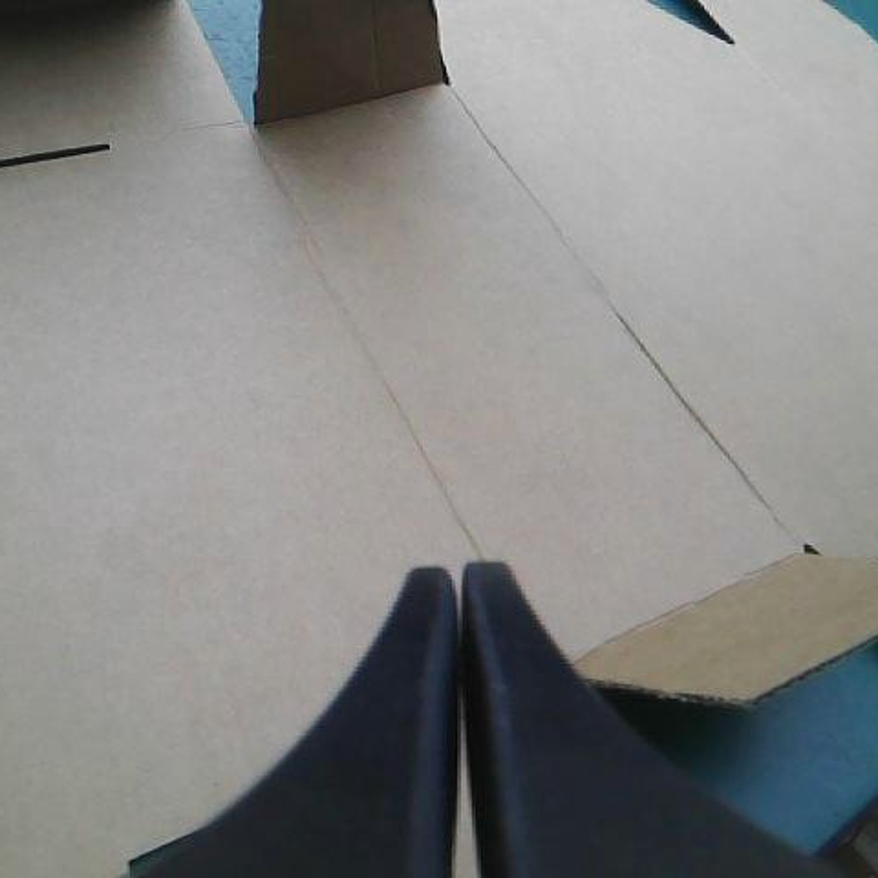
<question>Does the end effector have to travel left to line up with the thin black slit at x=33, y=158?
[1] No
[2] Yes</question>
<answer>[2]</answer>
<question>I'd like the distance from the camera to the thin black slit at x=33, y=158.
[1] 1358 mm
[2] 370 mm
[3] 880 mm
[4] 571 mm</question>
<answer>[2]</answer>
